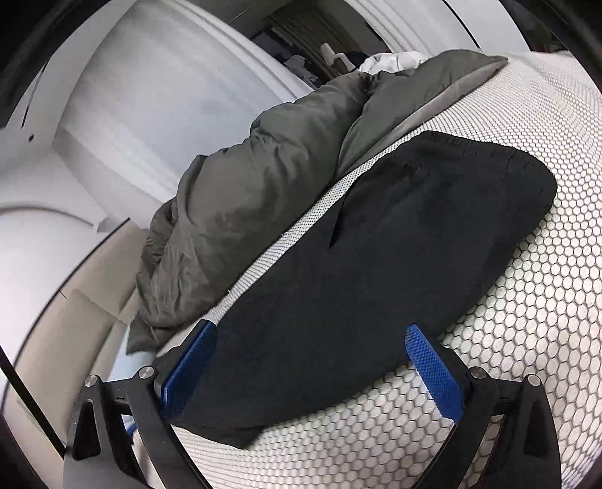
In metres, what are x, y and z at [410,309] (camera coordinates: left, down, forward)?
(-0.079, 0.041, 0.164)

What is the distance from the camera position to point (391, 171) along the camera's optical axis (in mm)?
267

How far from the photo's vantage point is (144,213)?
1.85 m

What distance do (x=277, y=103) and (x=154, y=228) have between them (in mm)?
1238

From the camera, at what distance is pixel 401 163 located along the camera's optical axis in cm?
25.0

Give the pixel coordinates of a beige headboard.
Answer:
[56, 338]

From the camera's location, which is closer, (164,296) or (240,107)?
(164,296)

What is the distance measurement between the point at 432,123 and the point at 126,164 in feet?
7.76

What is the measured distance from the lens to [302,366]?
213 millimetres

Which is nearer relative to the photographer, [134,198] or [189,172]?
[189,172]

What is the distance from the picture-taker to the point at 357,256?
25.2 centimetres

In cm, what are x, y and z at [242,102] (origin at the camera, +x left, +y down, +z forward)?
(51.4, -118.9, 145.5)

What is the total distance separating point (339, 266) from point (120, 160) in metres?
2.37

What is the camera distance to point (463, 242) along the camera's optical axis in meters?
0.15

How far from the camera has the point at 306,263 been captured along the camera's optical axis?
1.085 ft

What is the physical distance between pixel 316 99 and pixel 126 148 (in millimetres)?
2073

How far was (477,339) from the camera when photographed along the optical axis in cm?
12.8

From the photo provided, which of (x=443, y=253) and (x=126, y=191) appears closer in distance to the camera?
(x=443, y=253)
